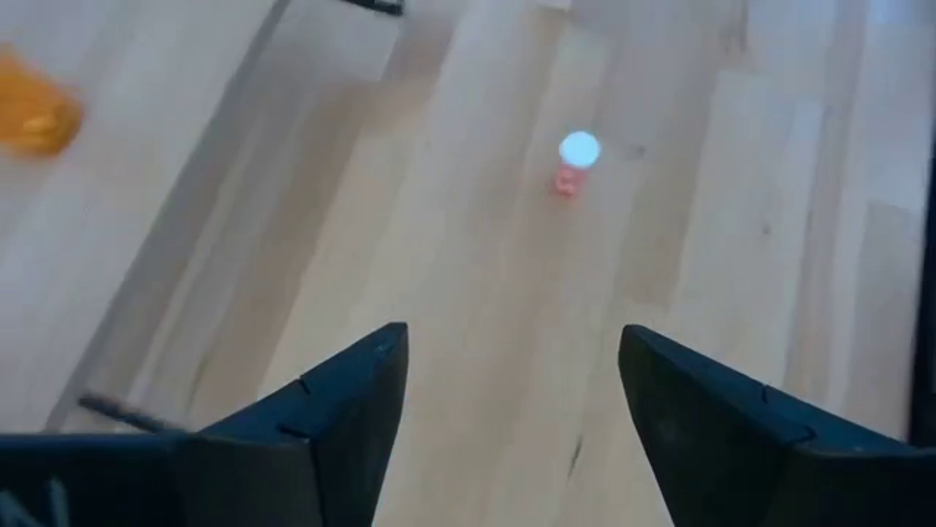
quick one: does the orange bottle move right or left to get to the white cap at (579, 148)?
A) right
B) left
A) right
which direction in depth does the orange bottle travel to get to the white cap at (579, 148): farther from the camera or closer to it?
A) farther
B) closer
A) farther
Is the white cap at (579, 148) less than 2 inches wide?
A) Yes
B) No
A) Yes
